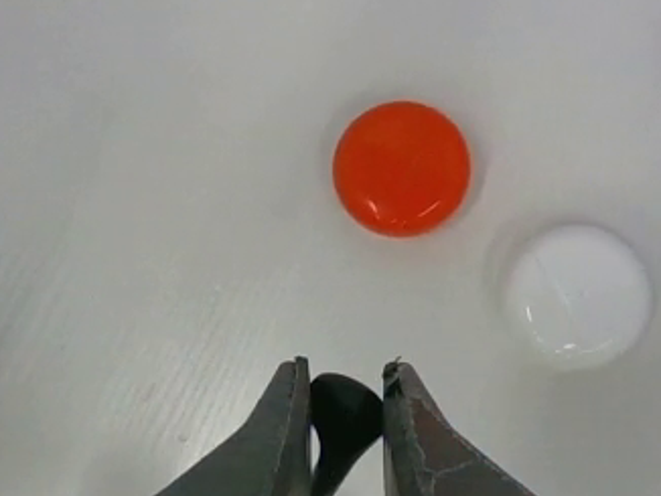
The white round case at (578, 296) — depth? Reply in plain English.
The range from the camera to the white round case at (578, 296) is 26.0 centimeters.
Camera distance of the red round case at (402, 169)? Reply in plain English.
From where the picture was taken, the red round case at (402, 169) is about 27.8 centimeters away.
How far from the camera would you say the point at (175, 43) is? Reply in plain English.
Looking through the camera, the point at (175, 43) is about 31.7 centimeters away.
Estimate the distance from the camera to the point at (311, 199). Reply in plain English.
The camera depth at the point at (311, 199) is 29.8 centimeters.
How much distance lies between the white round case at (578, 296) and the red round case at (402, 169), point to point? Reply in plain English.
The segment joining the white round case at (578, 296) and the red round case at (402, 169) has a length of 7.4 centimeters.
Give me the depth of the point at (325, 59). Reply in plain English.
In camera coordinates, the point at (325, 59) has a depth of 30.8 centimeters.
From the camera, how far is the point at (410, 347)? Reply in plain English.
The distance from the camera to the point at (410, 347) comes out to 28.3 centimeters.
